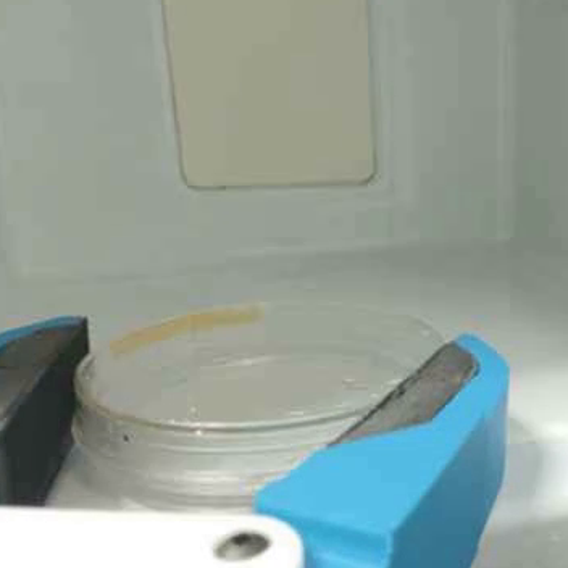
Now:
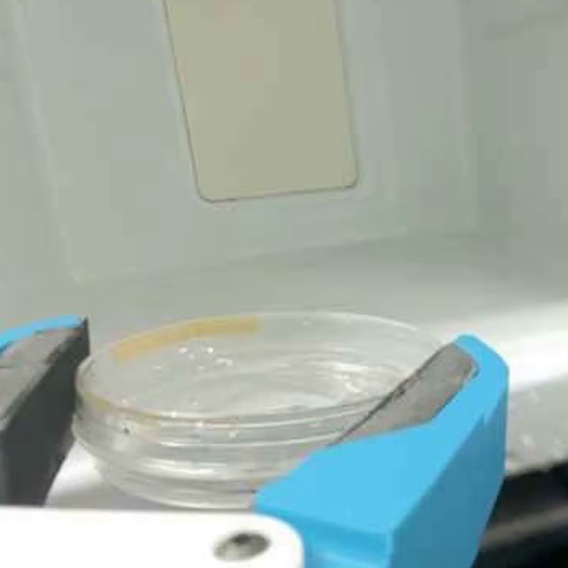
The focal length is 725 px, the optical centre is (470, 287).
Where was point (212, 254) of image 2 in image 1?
[195, 252]
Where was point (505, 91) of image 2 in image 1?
[564, 75]
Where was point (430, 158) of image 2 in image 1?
[463, 151]
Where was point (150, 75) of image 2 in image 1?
[129, 30]
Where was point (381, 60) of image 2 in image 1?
[413, 29]
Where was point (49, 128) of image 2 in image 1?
[1, 89]
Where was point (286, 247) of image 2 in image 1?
[285, 248]
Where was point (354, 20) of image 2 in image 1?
out of view
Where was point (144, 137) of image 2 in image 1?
[118, 107]
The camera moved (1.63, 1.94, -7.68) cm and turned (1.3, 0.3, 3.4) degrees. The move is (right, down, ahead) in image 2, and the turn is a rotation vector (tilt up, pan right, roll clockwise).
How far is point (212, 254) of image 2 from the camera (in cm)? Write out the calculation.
Same point in image 1: (195, 252)
Lens distortion: small
With the camera's turn undone = (195, 252) rotated by (-1.3, -0.3, -3.4) degrees = (190, 285)
Parallax in y = 285 - 254 = 31 px
Pixels from centre = 285 - 287 = -2 px
Depth = (focal length * move down - pixels from centre * move ahead) / parallax = (725 * 1.94 - (-2) * (-7.68)) / 31 = (1406.5 - 15.36) / 31 = 1391.14 / 31 = 44.9 cm
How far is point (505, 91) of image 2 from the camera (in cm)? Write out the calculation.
Same point in image 1: (564, 75)
Lens distortion: small
With the camera's turn undone = (564, 75) rotated by (-1.3, -0.3, -3.4) degrees = (547, 88)
Parallax in x = 547 - 505 = 42 px
Pixels from centre = 547 - 470 = 77 px
Depth = (focal length * move right - pixels from centre * move ahead) / parallax = (725 * 1.63 - 77 * (-7.68)) / 42 = (1181.75 - (-591.36)) / 42 = 1773.11 / 42 = 42.2 cm
